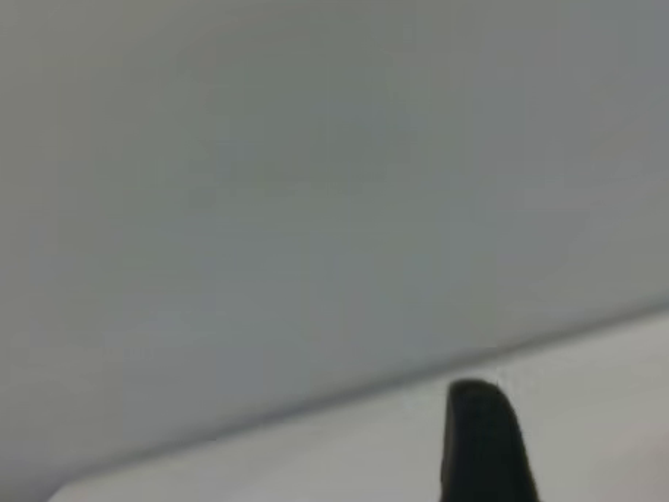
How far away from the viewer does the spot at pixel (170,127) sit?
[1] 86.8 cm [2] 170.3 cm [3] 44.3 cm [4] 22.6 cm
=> 3
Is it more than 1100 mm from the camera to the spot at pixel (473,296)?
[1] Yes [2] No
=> 2
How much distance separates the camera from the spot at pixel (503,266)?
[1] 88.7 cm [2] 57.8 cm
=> 2
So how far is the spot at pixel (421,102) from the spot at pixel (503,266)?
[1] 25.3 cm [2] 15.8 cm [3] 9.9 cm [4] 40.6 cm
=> 2
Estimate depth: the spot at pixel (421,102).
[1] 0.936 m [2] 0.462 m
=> 2
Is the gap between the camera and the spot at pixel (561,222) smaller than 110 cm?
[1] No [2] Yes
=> 2
